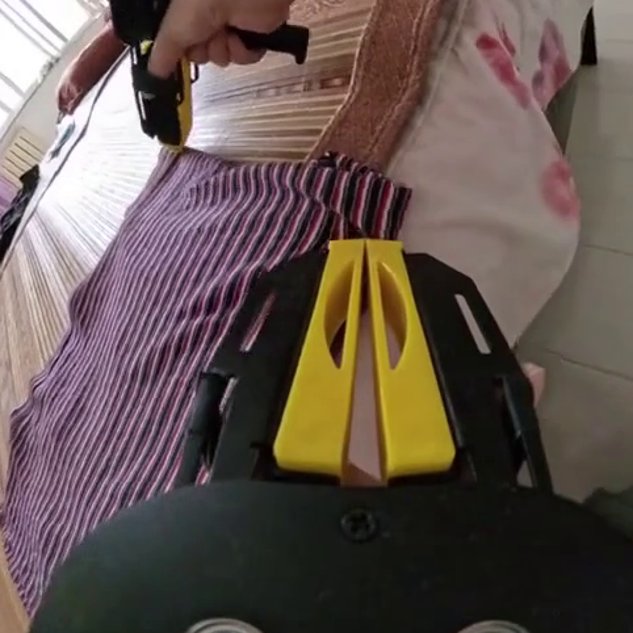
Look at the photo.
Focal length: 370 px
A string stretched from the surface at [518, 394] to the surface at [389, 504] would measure 3.9 centimeters.
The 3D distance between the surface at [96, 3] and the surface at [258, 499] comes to 439.2 centimeters.
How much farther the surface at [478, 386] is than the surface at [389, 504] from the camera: 2.1 centimeters.
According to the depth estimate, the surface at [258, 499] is 5.7 centimeters from the camera.
